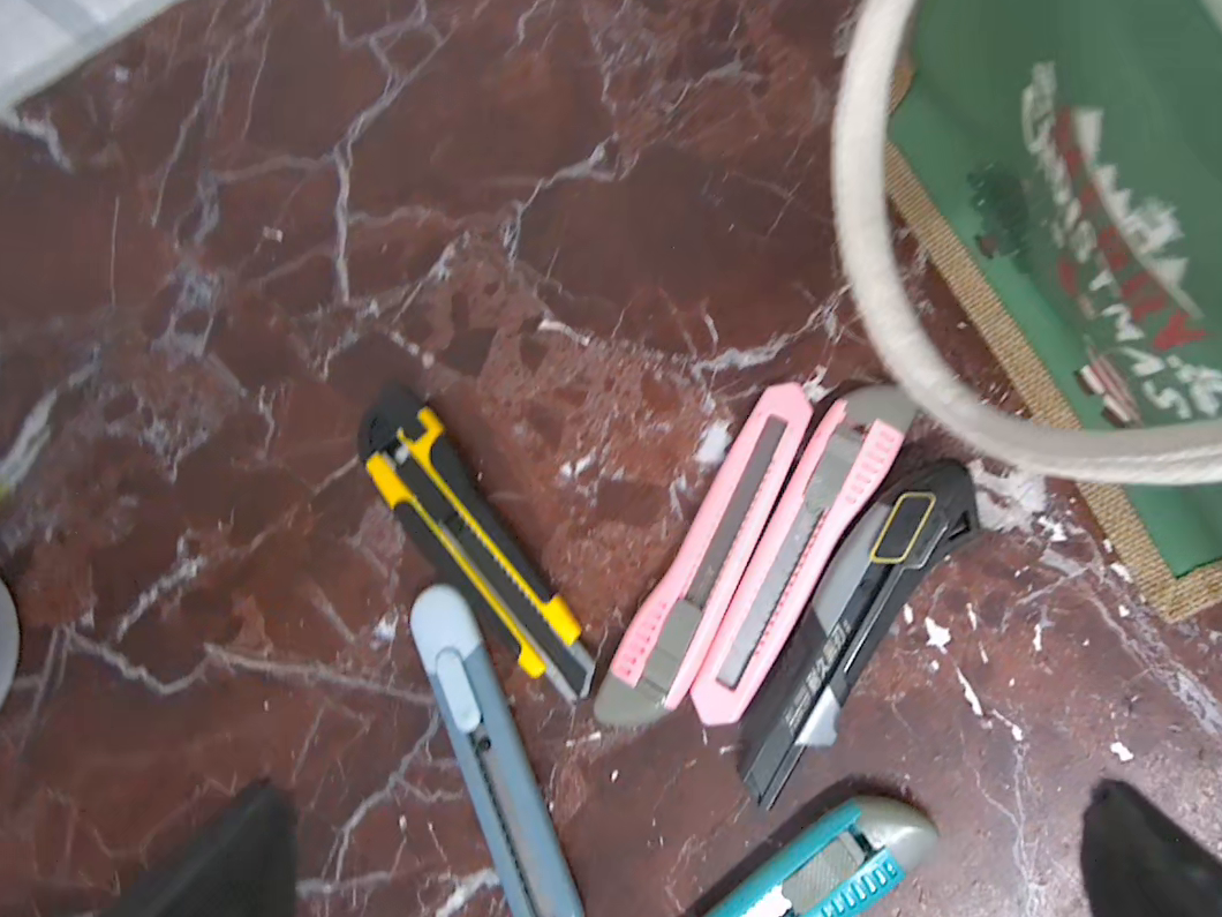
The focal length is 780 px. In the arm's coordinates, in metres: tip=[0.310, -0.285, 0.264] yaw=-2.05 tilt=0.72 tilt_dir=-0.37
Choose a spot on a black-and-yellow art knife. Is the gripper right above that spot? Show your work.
Black-and-yellow art knife: pixel (413, 460)
Where the gripper would land: (752, 661)
Error right in the image ≈ -0.154 m
Error up in the image ≈ 0.082 m
Image right, in the arm's axes = (cos(yaw), sin(yaw)) = (cos(-2.05), sin(-2.05)) = (-0.461, -0.887)
Image up, in the arm's axes = (-sin(yaw), cos(yaw)) = (0.887, -0.461)
Move = error right * image right + error up * image up = -0.154 * (-0.461, -0.887) + 0.082 * (0.887, -0.461) = (0.144, 0.099) m
New position = tip + move = (0.310, -0.285) + (0.144, 0.099) = (0.454, -0.186) m
Distance to move = sqrt(0.144^2 + 0.099^2) = 0.175 m
Lined up (within 0.02 m)? 0.175 >= 0.02, so no
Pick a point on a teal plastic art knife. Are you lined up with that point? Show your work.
Teal plastic art knife: pixel (866, 844)
Where the gripper would land: (752, 661)
Error right in the image ≈ 0.045 m
Error up in the image ≈ -0.065 m
Image right, in the arm's axes = (cos(yaw), sin(yaw)) = (cos(-2.05), sin(-2.05)) = (-0.461, -0.887)
Image up, in the arm's axes = (-sin(yaw), cos(yaw)) = (0.887, -0.461)
Move = error right * image right + error up * image up = 0.045 * (-0.461, -0.887) + (-0.065) * (0.887, -0.461) = (-0.078, -0.010) m
New position = tip + move = (0.310, -0.285) + (-0.078, -0.010) = (0.232, -0.295) m
Distance to move = sqrt((-0.078)^2 + (-0.010)^2) = 0.079 m
Lined up (within 0.02 m)? 0.079 >= 0.02, so no
